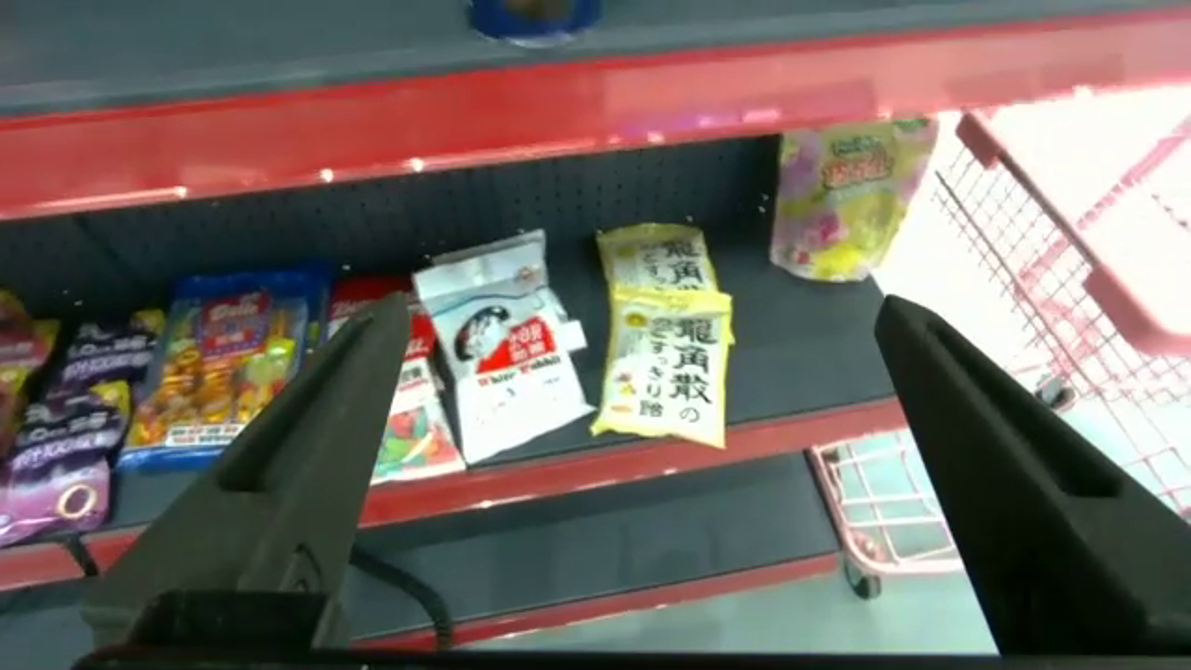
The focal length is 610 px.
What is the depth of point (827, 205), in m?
0.696
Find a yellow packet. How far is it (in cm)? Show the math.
Position in the image: (672, 324)
Endpoints: (610, 356), (724, 370)
Span in pixels = sqrt((724 - 610)^2 + (370 - 356)^2) = 115 px
Physical span: about 12.2 cm
Depth = focal length * physical span / span in pixels = 610 * 12.2 / 115 = 64.7 cm
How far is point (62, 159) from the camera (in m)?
0.257
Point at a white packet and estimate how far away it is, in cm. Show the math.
Position in the image: (481, 294)
Endpoints: (470, 258), (530, 438)
Span in pixels = sqrt((530 - 470)^2 + (438 - 258)^2) = 190 px
Physical span: about 21.0 cm
Depth = focal length * physical span / span in pixels = 610 * 21.0 / 190 = 67.4 cm
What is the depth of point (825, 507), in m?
1.001
